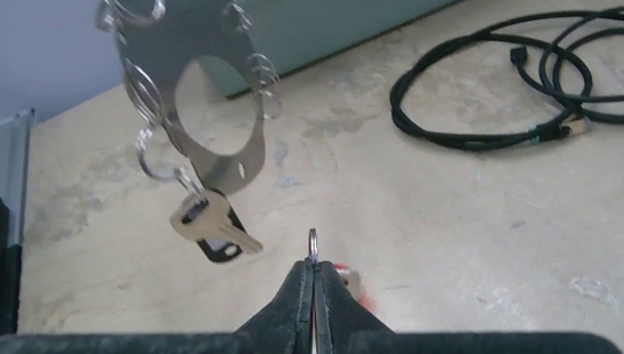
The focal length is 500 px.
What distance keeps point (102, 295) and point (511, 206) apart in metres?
0.326

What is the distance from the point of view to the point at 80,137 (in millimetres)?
590

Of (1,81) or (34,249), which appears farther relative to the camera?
(1,81)

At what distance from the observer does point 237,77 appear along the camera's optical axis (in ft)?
1.743

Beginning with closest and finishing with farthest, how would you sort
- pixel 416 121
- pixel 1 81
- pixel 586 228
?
pixel 586 228 < pixel 416 121 < pixel 1 81

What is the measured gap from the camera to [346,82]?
1.676 ft

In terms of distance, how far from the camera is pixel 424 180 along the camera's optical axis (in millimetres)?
388

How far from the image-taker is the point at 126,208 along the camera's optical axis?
18.66 inches

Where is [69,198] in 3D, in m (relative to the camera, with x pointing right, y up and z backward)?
(-0.250, -0.021, -0.512)

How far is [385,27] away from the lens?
21.41 inches

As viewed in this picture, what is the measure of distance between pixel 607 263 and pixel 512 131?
0.135m

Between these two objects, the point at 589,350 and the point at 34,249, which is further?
the point at 34,249

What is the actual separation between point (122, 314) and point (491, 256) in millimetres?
276

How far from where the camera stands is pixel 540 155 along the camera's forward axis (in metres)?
0.372

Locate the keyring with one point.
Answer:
(170, 9)

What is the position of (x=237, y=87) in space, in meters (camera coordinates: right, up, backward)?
(-0.080, 0.098, -0.541)

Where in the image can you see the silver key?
(210, 223)

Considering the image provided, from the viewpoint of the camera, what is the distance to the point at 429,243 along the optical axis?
0.347m

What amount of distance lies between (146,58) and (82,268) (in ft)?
0.988
